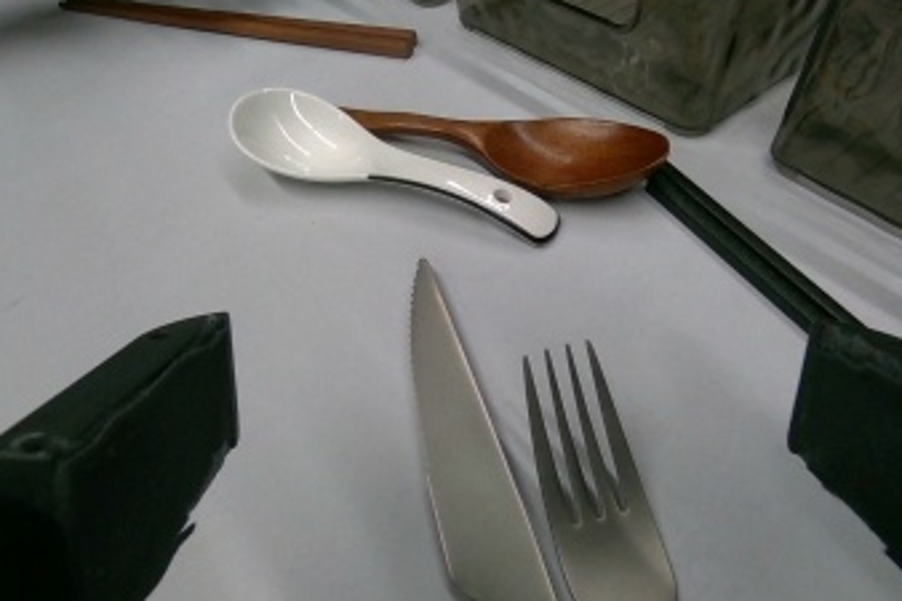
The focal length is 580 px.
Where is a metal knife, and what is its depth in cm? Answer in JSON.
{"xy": [495, 562], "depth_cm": 12.8}
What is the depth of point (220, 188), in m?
0.232
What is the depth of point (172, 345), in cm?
7.1
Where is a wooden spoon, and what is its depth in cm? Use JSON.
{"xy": [572, 158], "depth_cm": 20.0}
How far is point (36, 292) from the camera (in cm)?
20.4
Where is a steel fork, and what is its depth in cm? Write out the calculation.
Location: (601, 519)
Opposite edges: (544, 501), (635, 469)
Size in the image = √((635 - 544)² + (501 - 469)²) = 96 px
Actual size ≈ 2.3 cm
Distance = focal length × actual size / size in the image = 580 × 2.3 / 96 = 13.9 cm
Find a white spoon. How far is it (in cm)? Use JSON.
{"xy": [297, 134], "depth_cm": 22.9}
